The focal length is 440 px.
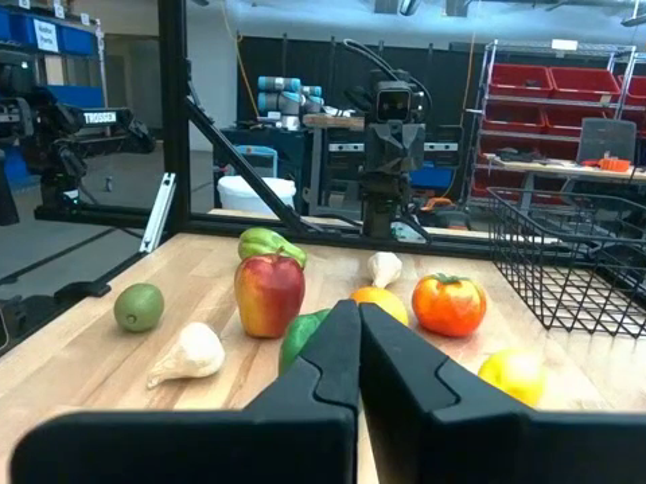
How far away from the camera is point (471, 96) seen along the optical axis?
14.305 feet

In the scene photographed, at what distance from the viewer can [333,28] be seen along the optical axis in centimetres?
476.0

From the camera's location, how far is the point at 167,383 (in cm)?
37.8

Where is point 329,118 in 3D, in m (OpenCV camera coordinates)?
(0.037, -0.777, 2.758)

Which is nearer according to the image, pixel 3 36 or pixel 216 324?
pixel 216 324

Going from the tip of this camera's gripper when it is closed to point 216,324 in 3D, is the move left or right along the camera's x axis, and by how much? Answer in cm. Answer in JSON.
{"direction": "left", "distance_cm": 12.9}

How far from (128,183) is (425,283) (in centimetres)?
481.2

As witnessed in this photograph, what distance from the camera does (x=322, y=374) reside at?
6.8 centimetres

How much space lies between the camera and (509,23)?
449.0cm

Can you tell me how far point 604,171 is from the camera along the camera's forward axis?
9.403 feet

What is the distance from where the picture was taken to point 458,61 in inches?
174.26

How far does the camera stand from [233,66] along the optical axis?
4.701 meters

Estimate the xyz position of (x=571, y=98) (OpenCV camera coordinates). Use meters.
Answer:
(2.152, -1.243, 3.780)

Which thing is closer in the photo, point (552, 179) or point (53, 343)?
point (53, 343)

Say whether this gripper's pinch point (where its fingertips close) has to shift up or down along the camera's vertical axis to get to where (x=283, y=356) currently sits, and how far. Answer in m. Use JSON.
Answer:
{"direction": "down", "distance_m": 0.067}

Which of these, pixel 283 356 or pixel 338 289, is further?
pixel 338 289

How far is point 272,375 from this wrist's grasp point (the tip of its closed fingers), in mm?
315

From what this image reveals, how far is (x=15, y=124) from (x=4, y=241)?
319.6cm

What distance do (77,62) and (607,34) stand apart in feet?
17.256

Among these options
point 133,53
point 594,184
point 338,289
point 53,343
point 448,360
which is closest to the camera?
point 448,360

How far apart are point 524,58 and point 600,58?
666mm

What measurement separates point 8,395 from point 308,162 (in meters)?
2.664

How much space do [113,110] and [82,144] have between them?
113 mm

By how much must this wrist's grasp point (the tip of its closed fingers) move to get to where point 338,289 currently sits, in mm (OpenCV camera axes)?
(11, 46, 484)

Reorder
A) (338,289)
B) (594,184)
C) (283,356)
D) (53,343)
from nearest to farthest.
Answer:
1. (283,356)
2. (53,343)
3. (338,289)
4. (594,184)

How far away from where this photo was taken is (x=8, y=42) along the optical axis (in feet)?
10.993

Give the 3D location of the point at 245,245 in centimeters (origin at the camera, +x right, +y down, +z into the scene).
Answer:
(-11.2, 0.5, 62.7)
